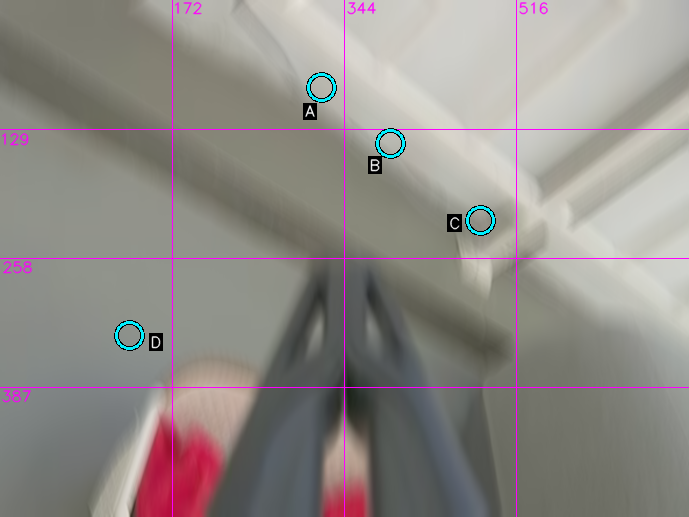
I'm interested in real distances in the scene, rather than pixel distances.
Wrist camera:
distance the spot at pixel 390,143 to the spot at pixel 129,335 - 0.691 m
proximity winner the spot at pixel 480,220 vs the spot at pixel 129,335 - the spot at pixel 129,335
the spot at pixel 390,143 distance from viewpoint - 1.121 m
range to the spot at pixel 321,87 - 1.037 m
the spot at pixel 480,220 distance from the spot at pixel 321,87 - 0.443 m
